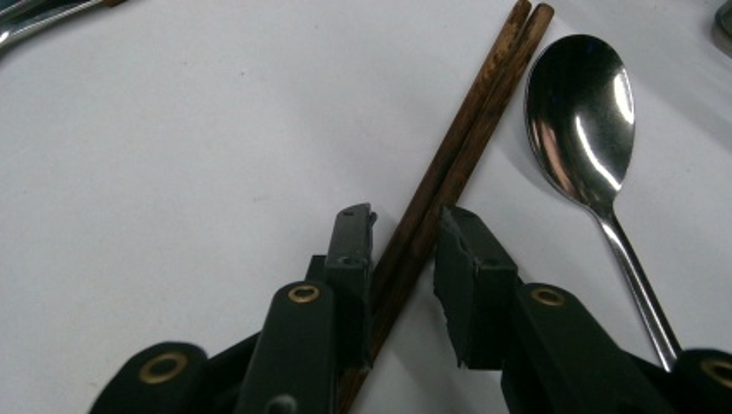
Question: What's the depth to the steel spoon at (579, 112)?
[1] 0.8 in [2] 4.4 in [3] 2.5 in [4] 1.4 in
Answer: 2

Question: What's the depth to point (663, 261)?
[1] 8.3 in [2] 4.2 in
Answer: 2

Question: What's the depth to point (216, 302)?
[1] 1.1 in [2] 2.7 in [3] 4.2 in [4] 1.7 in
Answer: 3

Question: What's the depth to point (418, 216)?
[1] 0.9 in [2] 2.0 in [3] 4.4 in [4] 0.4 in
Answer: 3

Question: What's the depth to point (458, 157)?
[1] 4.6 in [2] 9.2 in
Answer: 1

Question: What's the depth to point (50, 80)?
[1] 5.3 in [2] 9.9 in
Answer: 1

